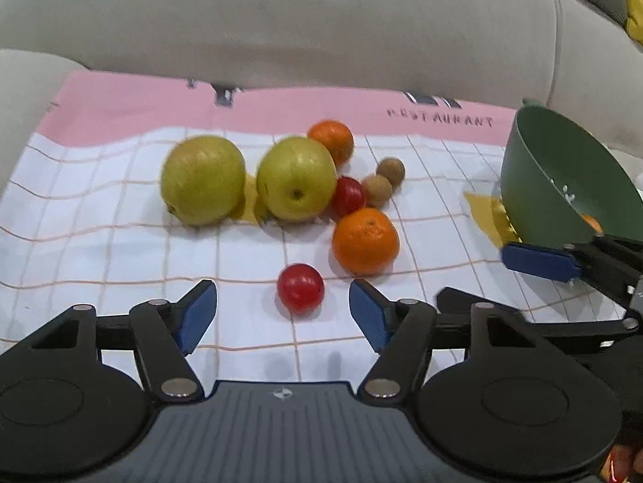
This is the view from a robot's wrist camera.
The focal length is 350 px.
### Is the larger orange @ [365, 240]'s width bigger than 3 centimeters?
yes

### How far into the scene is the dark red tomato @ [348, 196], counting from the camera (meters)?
About 0.259 meters.

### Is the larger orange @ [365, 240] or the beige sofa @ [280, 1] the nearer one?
Going with the larger orange.

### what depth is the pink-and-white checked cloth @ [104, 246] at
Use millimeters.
Looks like 240 millimeters.

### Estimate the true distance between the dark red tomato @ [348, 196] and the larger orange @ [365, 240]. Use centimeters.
roughly 5.1 centimeters

